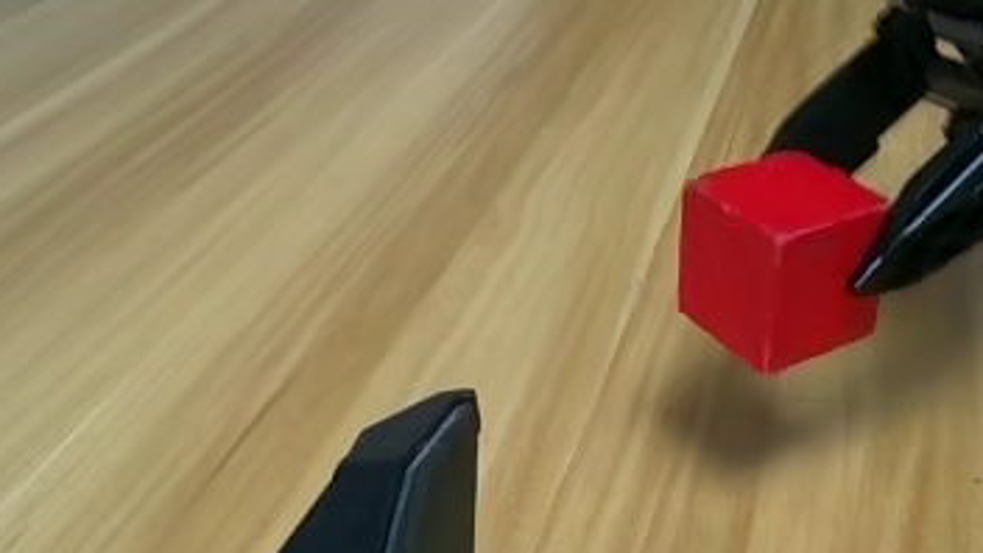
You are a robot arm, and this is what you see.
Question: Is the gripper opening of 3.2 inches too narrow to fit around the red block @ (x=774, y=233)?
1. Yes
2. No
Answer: 2

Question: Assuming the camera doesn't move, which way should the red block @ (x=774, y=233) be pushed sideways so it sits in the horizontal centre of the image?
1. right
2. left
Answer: 2

